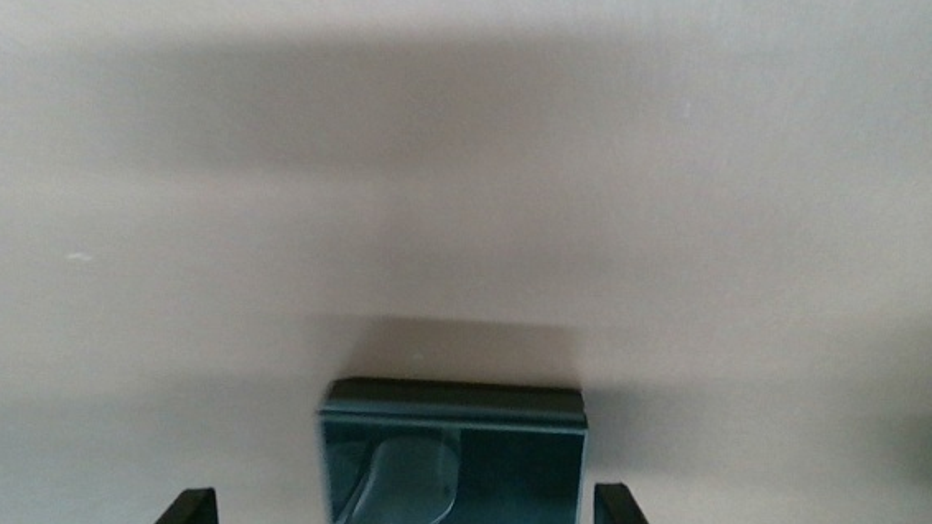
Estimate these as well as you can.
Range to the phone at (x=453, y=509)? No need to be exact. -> Maybe 7 inches.
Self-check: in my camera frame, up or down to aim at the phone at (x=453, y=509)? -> Move down in the image.
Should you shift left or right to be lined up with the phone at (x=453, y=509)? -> For the phone at (x=453, y=509), it's right.
